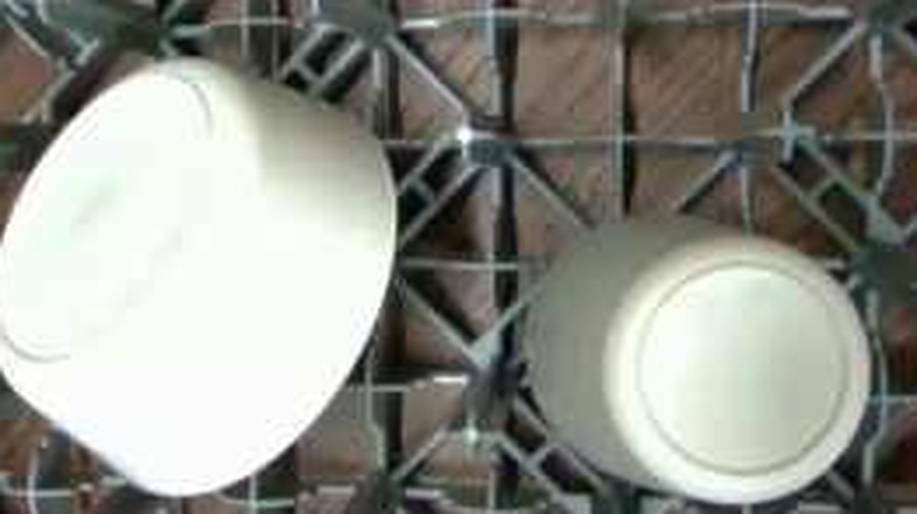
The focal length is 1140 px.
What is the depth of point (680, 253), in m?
0.247
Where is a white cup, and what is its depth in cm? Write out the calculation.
Position in the image: (201, 236)
Edges: (100, 453), (283, 87)
Span in the image = √((283 − 100)² + (453 − 87)²) = 409 px
True span ≈ 10.2 cm
Distance from the camera = focal length × true span ÷ span in the image = 1140 × 10.2 ÷ 409 = 28.4 cm
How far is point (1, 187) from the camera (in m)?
0.395
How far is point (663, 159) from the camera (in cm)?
35.6
